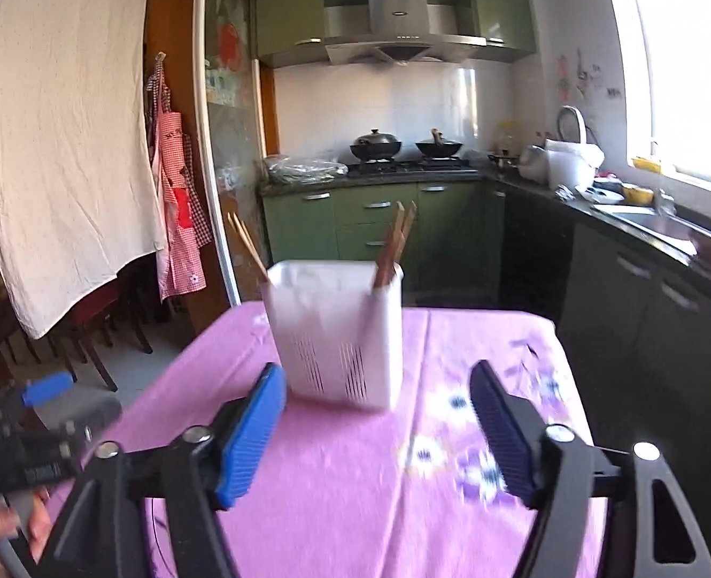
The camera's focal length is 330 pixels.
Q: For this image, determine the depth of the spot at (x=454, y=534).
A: 21.3 cm
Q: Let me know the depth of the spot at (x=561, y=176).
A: 111.3 cm
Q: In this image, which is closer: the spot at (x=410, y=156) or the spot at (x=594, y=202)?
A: The spot at (x=594, y=202)
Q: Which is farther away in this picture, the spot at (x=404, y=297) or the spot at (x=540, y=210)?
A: The spot at (x=404, y=297)
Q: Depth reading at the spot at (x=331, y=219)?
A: 184.4 cm
